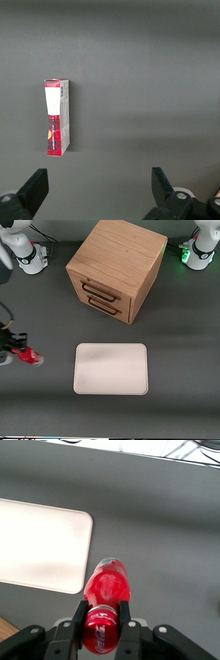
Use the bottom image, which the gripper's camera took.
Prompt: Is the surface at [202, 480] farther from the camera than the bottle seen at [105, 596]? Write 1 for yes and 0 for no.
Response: 1

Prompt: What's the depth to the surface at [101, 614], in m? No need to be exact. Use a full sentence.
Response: From the lens, the surface at [101, 614] is about 0.12m away.

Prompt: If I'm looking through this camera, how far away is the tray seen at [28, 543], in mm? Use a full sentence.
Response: In camera coordinates, the tray seen at [28, 543] has a depth of 572mm.

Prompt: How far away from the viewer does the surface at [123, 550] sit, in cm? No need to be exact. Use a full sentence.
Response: From the viewpoint of this photo, the surface at [123, 550] is 57cm away.

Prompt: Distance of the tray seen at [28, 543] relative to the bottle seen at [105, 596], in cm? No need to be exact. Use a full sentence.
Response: A string stretched from the bottle seen at [105, 596] to the tray seen at [28, 543] would measure 50cm.

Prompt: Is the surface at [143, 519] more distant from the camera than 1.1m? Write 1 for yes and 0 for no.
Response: 0

